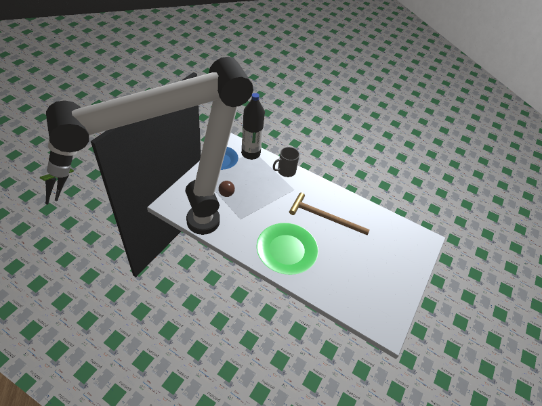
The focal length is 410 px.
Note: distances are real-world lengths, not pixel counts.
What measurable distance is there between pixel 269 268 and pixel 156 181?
80.4 cm

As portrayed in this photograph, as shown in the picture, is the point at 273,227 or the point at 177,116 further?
the point at 177,116

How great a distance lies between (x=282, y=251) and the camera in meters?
1.512

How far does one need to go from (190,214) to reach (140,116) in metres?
0.522

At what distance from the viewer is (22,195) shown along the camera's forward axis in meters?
2.471

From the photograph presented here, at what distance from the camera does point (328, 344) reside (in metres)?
2.053

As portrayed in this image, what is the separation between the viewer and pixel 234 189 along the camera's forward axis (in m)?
1.644

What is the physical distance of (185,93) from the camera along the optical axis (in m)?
1.098

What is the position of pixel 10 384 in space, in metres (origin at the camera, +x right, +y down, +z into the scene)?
(-0.816, 0.570, 1.270)

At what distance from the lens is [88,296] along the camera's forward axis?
2.095m

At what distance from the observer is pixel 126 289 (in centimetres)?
213.8

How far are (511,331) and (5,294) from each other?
2.669m

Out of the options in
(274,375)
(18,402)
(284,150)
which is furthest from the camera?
(274,375)

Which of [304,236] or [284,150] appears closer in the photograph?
[304,236]

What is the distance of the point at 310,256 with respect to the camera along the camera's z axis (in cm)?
149.9

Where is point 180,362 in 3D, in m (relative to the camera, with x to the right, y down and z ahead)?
(-0.429, 0.758, 1.925)

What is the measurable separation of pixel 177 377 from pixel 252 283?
606 millimetres
